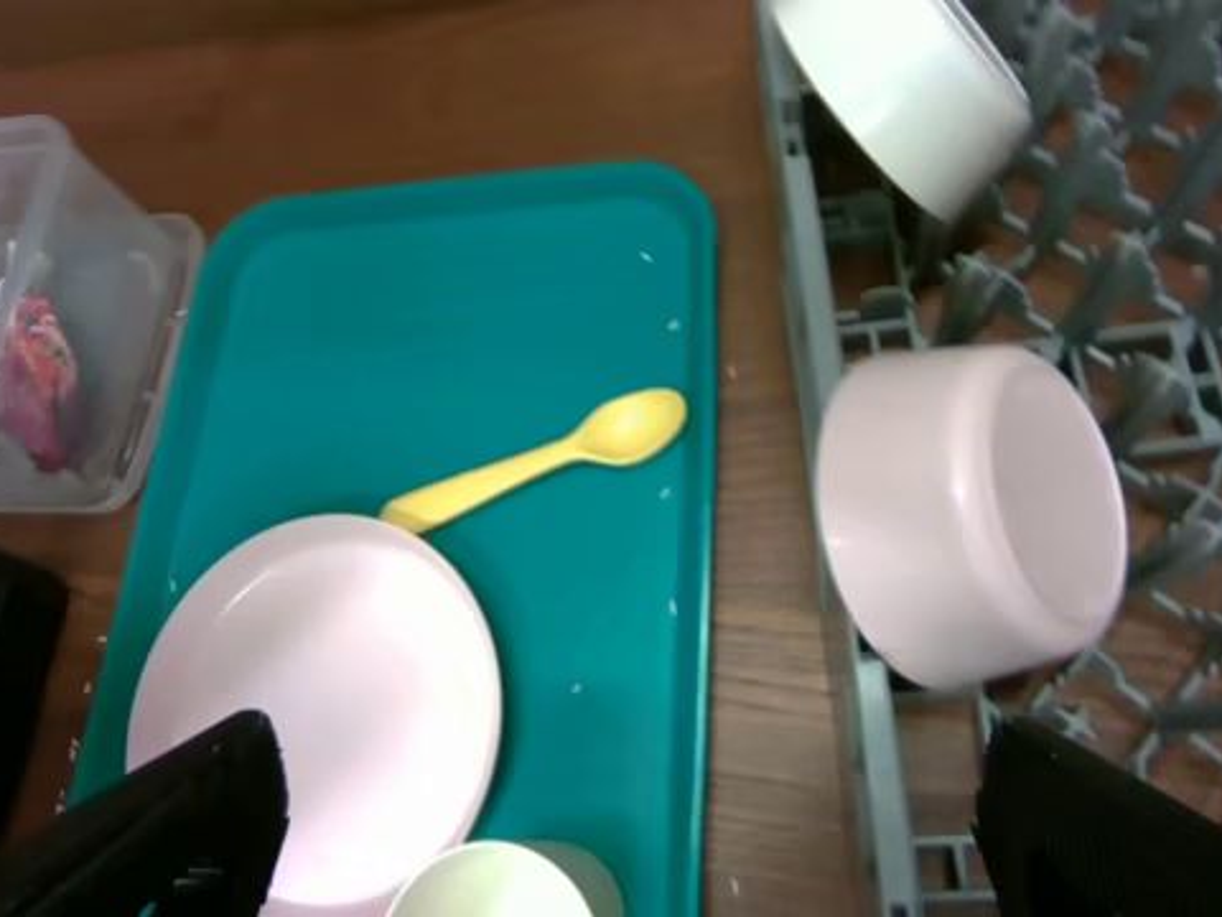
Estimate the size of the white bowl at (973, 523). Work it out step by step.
Actual span ≈ 10.1 cm
Edge pixels: (933, 352), (1007, 672)
Span in pixels = √((1007 − 933)² + (672 − 352)²) = 328 px
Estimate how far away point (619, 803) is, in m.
0.35
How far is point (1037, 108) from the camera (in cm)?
38.2
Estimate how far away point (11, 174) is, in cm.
46.2
